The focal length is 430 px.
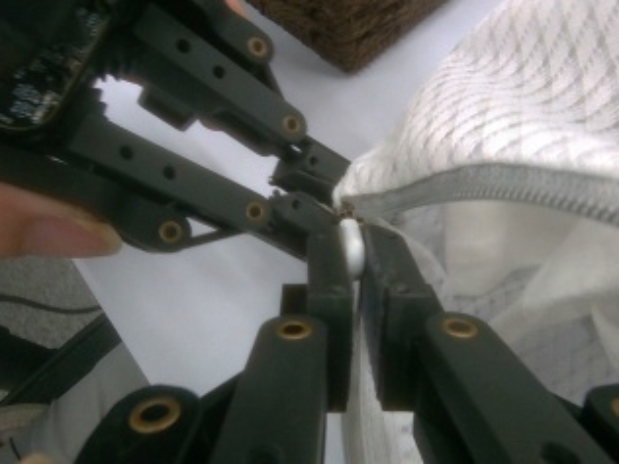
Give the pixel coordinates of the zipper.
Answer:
(523, 190)

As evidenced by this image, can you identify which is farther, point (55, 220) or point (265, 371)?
point (55, 220)

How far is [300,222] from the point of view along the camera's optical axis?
11.1 centimetres

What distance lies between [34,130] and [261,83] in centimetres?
6.0

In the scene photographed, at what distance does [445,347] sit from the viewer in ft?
0.208

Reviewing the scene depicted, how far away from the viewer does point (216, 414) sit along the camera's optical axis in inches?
2.38

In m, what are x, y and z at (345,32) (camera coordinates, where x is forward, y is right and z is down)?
(0.187, 0.016, -0.088)

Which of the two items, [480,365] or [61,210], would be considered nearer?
[480,365]

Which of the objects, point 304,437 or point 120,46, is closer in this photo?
point 304,437

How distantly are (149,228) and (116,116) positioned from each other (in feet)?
0.502

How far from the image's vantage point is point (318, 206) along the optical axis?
111mm

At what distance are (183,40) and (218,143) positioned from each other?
0.360 ft

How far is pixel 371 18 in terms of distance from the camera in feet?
0.622

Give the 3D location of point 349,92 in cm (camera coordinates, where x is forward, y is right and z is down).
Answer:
(20.8, 2.0, -6.8)

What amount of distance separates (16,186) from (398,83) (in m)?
0.167

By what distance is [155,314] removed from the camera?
0.187 m

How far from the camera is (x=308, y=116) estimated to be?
0.681ft

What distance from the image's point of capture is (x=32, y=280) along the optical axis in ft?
3.440
